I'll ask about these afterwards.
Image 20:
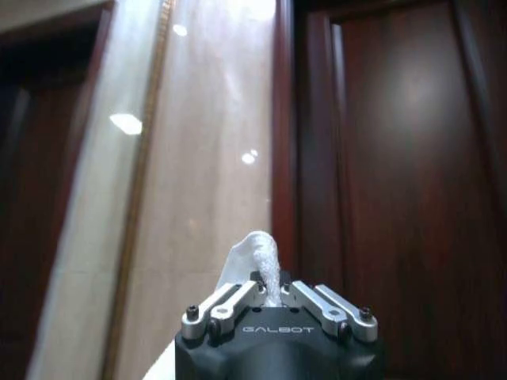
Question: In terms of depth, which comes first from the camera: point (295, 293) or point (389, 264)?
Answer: point (295, 293)

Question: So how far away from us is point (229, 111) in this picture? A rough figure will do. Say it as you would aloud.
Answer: nine hundred sixty-six millimetres

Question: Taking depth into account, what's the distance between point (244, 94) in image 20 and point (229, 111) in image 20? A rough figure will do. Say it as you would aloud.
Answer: seventy-three millimetres

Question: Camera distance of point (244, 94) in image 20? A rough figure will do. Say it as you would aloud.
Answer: nine hundred sixty-four millimetres

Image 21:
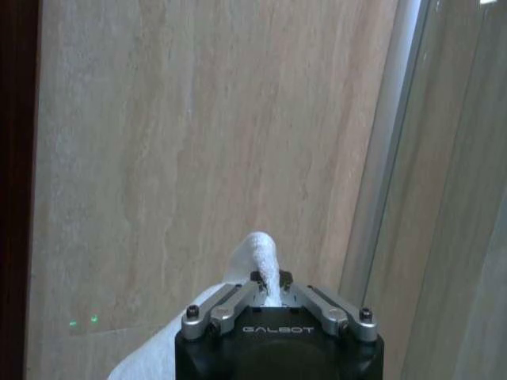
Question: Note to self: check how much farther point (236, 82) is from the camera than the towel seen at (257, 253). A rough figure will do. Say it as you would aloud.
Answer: one hundred sixty-five millimetres

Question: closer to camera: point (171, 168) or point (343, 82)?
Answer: point (171, 168)

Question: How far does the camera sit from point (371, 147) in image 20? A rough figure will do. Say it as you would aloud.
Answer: eight hundred sixty-one millimetres

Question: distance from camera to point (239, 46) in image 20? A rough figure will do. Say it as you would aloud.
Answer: one thousand thirty-two millimetres

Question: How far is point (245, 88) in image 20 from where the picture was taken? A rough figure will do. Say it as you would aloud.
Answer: nine hundred sixty-nine millimetres

